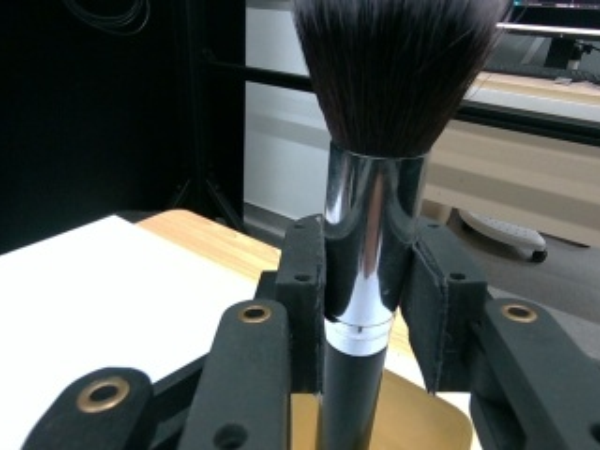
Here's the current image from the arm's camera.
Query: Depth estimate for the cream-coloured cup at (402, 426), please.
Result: about 184mm
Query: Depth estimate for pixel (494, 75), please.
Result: about 1237mm
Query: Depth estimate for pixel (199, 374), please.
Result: about 70mm
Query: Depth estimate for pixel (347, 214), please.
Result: about 83mm
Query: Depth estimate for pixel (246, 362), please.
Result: about 60mm
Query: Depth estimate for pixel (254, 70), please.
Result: about 1271mm
